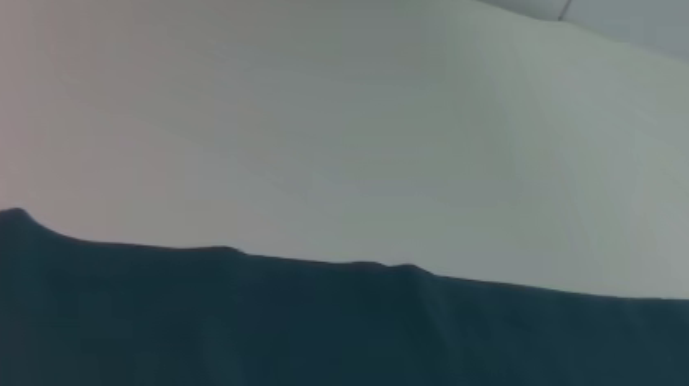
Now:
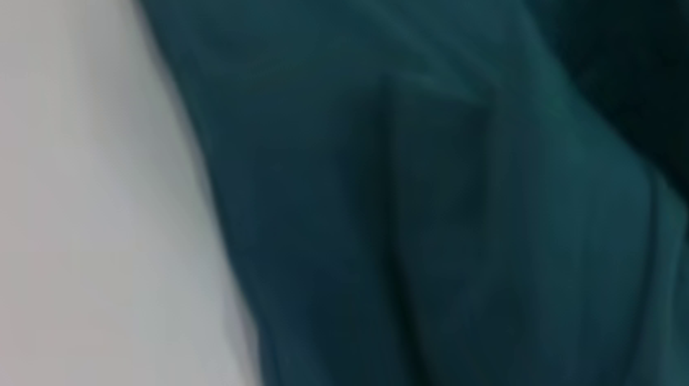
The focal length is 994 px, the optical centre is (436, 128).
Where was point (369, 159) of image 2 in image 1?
out of view
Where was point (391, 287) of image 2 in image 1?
out of view
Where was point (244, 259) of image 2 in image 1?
out of view
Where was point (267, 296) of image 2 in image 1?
out of view
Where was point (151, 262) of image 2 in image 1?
out of view
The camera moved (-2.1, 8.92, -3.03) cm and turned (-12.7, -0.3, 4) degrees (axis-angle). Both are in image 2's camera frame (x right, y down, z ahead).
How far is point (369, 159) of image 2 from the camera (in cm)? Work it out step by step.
In image 1: out of view, so can't triangulate
Estimated depth ≈ 30.5 cm
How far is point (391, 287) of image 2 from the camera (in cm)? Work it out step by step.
In image 1: out of view, so can't triangulate
Estimated depth ≈ 26.8 cm
